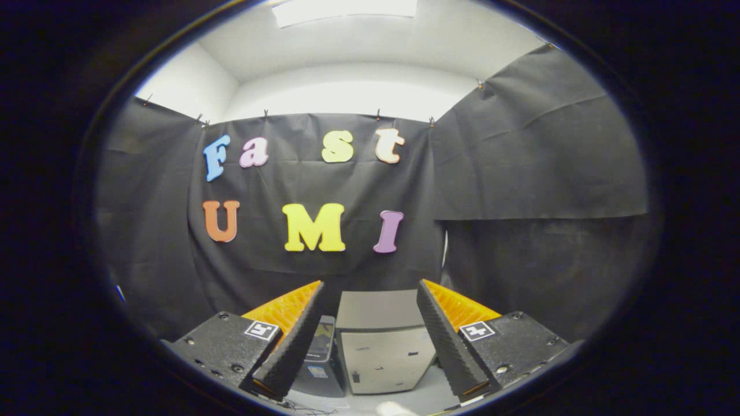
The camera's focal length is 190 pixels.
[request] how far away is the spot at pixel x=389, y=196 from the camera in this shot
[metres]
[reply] 1.025 metres
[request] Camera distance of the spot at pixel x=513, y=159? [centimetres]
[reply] 50.1 centimetres
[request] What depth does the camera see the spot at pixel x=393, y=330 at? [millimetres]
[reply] 496 millimetres
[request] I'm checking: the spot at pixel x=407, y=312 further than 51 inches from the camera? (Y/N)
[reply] N
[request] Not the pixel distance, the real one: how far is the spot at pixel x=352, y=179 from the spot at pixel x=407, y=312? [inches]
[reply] 31.0 inches
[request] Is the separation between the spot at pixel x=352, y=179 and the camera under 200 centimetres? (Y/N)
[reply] Y
